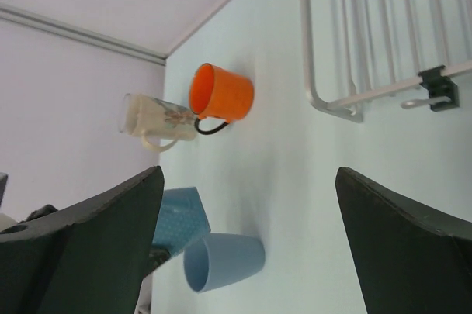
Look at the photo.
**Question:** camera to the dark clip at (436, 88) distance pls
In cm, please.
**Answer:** About 24.7 cm

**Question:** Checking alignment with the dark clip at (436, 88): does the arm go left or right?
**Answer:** Right

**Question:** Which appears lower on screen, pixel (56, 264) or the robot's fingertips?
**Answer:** Pixel (56, 264)

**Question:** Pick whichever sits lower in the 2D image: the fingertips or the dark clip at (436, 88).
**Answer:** The fingertips

